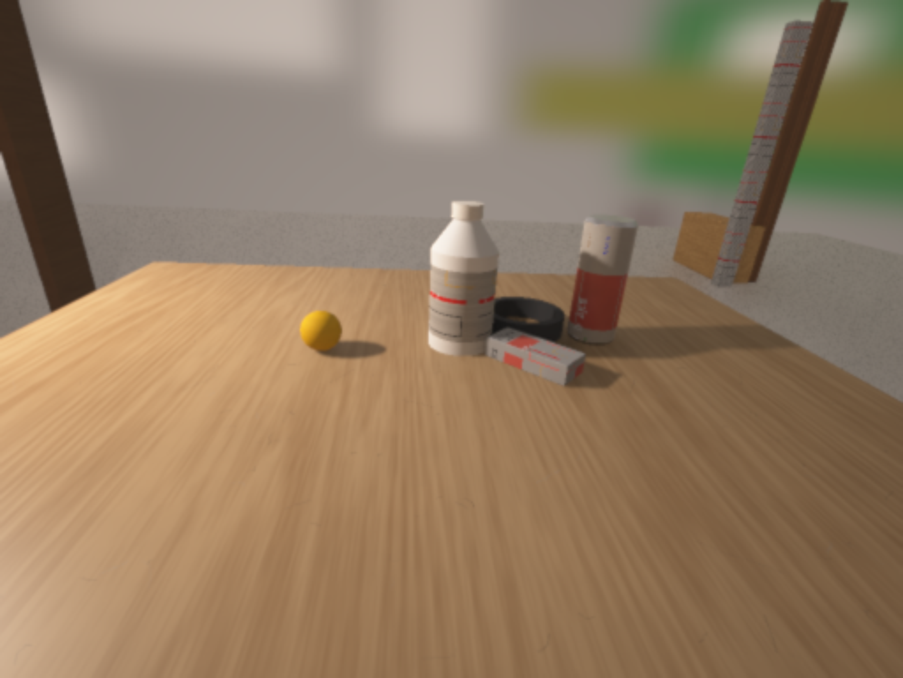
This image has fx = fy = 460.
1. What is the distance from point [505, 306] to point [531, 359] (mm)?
146
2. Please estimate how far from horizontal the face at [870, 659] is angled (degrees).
0
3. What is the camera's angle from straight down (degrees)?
66
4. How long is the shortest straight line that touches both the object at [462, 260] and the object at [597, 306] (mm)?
94
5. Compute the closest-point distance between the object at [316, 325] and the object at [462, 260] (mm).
89
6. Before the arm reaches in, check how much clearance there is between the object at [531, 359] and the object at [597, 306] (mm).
63
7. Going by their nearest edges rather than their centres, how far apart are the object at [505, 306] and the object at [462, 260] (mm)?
6
